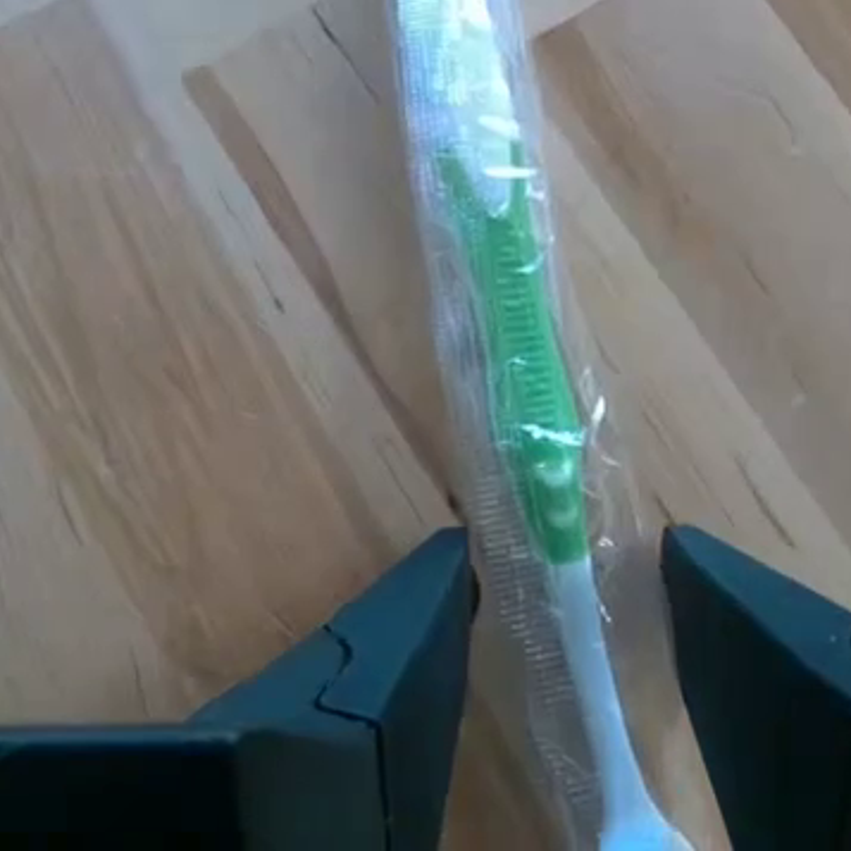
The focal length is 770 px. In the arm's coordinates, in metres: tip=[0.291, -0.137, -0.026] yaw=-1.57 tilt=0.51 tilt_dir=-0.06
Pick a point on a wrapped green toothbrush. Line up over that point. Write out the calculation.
Wrapped green toothbrush: at (511, 351)
Where the gripper would land: (577, 551)
Offset right in the image: about -0.010 m
Offset up in the image: about 0.025 m
Image right, in the arm's axes = (cos(yaw), sin(yaw)) = (cos(-1.57), sin(-1.57)) = (0.001, -1.000)
Image up, in the arm's axes = (-sin(yaw), cos(yaw)) = (1.000, 0.001)
Move = offset right * image right + offset up * image up = -0.010 * (0.001, -1.000) + 0.025 * (1.000, 0.001) = (0.025, 0.010) m
New position = tip + move = (0.291, -0.137) + (0.025, 0.010) = (0.316, -0.127) m
Length of the move = sqrt(0.025^2 + 0.010^2) = 0.027 m
Lined up to begin with (within 0.02 m)? 0.027 >= 0.02, so no
